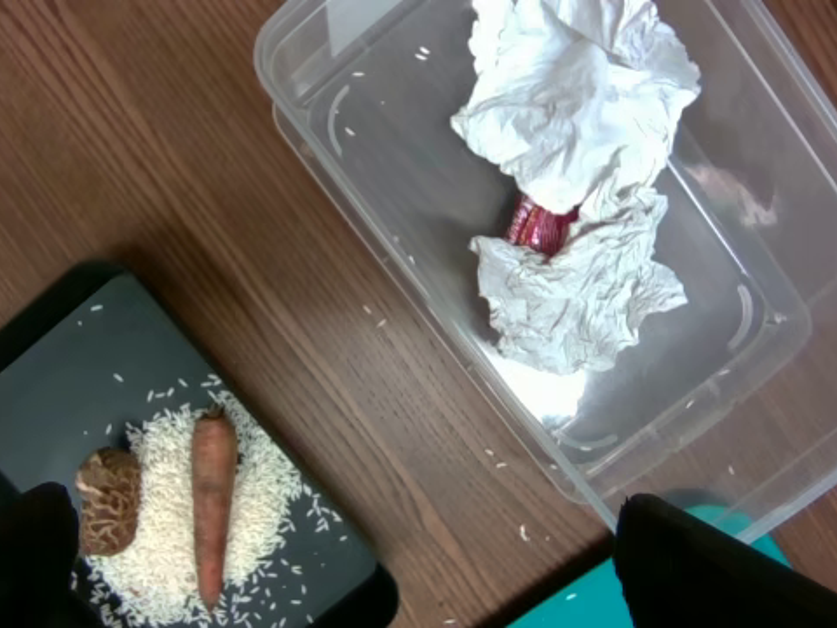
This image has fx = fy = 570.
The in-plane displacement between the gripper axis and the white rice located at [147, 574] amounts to 12.6 cm left and 23.0 cm down.
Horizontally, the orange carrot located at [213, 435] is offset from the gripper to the left.
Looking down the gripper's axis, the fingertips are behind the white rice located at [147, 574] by 17.5 cm.
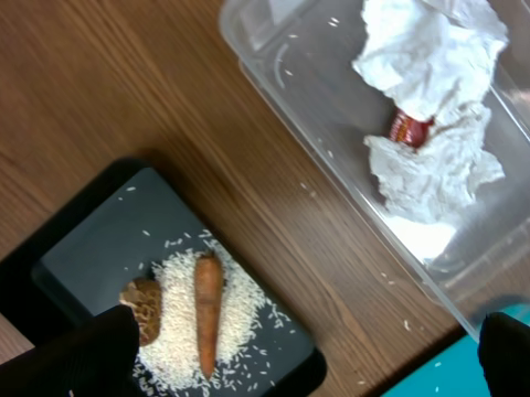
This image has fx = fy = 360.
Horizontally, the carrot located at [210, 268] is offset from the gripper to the left.
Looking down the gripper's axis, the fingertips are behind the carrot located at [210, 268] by 19.5 cm.
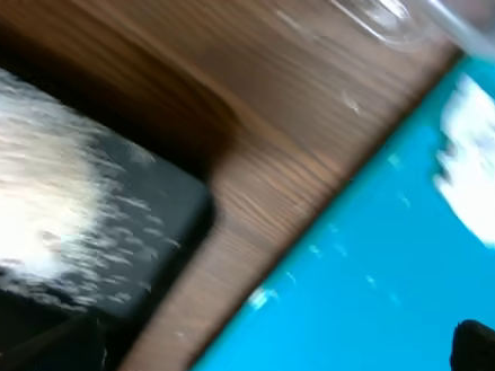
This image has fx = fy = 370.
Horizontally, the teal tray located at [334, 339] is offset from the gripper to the right.
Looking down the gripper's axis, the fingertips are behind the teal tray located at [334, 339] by 15.4 cm.
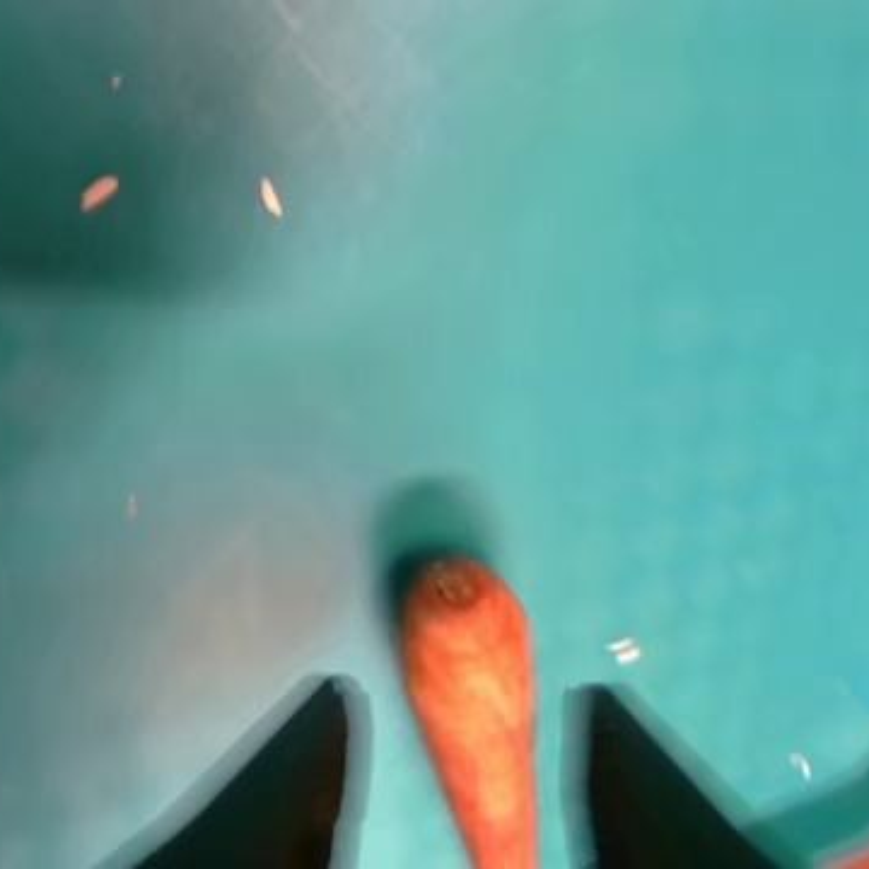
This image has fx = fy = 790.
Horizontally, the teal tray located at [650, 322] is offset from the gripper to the right.
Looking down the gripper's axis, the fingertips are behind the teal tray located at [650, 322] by 9.2 cm.
